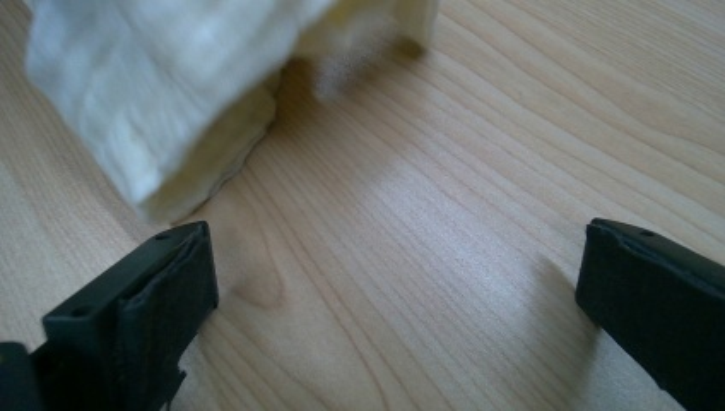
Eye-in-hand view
Find the depth of the cloth seen at (154,95). Measure in centimetres. Answer in a sentence.
The cloth seen at (154,95) sits about 9.5 cm away.

How far does the point at (120,256) lie from the point of view of this shot (centimetres)? Answer in a sentence.
It's 10.0 cm away.

Find which of the point at (257,327) and the point at (628,247) lies farther from the camera. Tell me briefly.
Looks like the point at (257,327).

Check: the point at (368,279) nearer than 6 cm to camera? Reply YES or NO.
NO.

